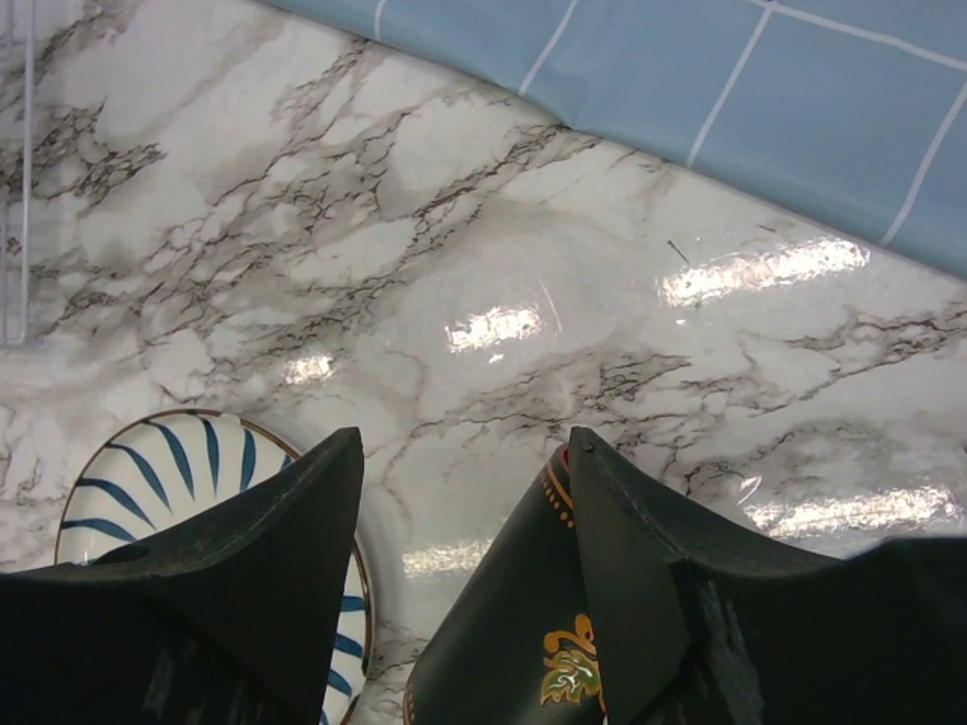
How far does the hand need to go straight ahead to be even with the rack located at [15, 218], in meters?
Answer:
0.231
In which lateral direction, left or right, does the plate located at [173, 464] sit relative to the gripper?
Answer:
left
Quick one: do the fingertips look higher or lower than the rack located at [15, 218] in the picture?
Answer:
lower
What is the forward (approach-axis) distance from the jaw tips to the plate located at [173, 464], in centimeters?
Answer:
8.8
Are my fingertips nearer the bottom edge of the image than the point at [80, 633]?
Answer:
no
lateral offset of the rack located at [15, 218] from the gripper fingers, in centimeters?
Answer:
left 29.0
